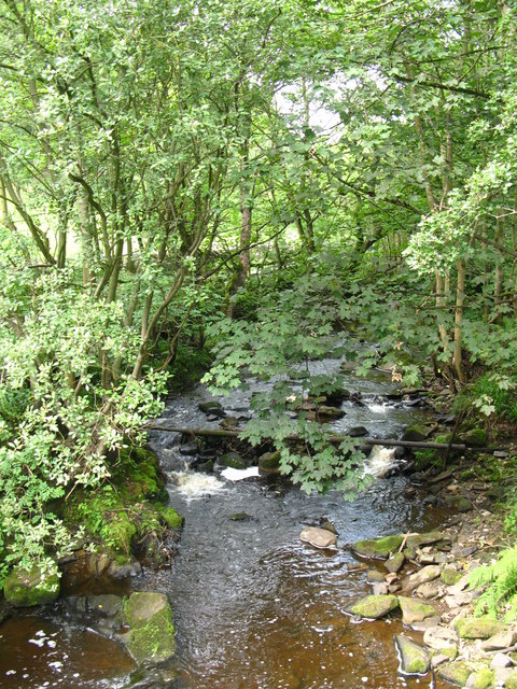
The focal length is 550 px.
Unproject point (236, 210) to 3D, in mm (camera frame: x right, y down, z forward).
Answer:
(-492, -2990, 12195)

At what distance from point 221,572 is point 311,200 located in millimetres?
5343

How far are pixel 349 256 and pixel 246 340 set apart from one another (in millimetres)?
1854

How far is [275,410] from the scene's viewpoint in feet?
25.8

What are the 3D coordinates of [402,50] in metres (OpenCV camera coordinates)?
(1.83, -3.75, 6.96)

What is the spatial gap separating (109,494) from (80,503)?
444 mm

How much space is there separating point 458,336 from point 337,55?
5.73m

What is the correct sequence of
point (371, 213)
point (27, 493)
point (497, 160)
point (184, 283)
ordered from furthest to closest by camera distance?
point (371, 213), point (184, 283), point (27, 493), point (497, 160)

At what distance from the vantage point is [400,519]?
8.71 meters

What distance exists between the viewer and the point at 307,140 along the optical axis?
627 cm

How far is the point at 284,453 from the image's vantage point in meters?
7.45

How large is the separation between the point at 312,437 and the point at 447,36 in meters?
7.42

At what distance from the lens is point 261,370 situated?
7285 millimetres

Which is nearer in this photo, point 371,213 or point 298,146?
point 298,146

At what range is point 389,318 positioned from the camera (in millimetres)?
7293

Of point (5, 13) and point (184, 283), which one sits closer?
point (5, 13)

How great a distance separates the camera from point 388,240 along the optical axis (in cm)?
1892

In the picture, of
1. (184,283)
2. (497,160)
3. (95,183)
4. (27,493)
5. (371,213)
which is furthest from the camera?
(371,213)

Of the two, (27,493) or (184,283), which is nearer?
(27,493)

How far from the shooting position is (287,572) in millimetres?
7652

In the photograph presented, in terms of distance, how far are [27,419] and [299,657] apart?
400 cm

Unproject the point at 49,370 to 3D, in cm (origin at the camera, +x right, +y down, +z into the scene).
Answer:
(-229, 29, 599)

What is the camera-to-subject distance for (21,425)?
5789 mm
